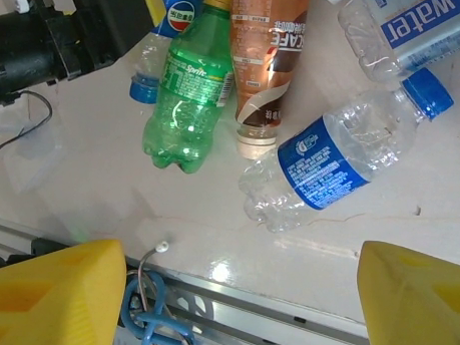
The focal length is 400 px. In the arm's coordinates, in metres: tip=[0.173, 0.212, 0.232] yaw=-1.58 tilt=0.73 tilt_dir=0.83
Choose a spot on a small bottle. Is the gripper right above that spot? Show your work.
Small bottle: at (357, 139)
Where the gripper would land: (413, 165)
Error right in the image ≈ -0.024 m
Error up in the image ≈ 0.020 m
Image right, in the arm's axes = (cos(yaw), sin(yaw)) = (cos(-1.58), sin(-1.58)) = (-0.009, -1.000)
Image up, in the arm's axes = (-sin(yaw), cos(yaw)) = (1.000, -0.009)
Move = error right * image right + error up * image up = -0.024 * (-0.009, -1.000) + 0.020 * (1.000, -0.009) = (0.020, 0.024) m
Target = tip + move = (0.173, 0.212) + (0.020, 0.024) = (0.193, 0.236) m
Distance to move = sqrt(0.020^2 + 0.024^2) = 0.031 m
Lined up (within 0.02 m)? 0.031 >= 0.02, so no
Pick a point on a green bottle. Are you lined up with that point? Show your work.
Green bottle: at (196, 81)
Where the gripper would land: (413, 165)
Error right in the image ≈ -0.151 m
Error up in the image ≈ 0.062 m
Image right, in the arm's axes = (cos(yaw), sin(yaw)) = (cos(-1.58), sin(-1.58)) = (-0.009, -1.000)
Image up, in the arm's axes = (-sin(yaw), cos(yaw)) = (1.000, -0.009)
Move = error right * image right + error up * image up = -0.151 * (-0.009, -1.000) + 0.062 * (1.000, -0.009) = (0.063, 0.150) m
Target = tip + move = (0.173, 0.212) + (0.063, 0.150) = (0.236, 0.362) m
Distance to move = sqrt(0.063^2 + 0.150^2) = 0.163 m
Lined up (within 0.02 m)? 0.163 >= 0.02, so no
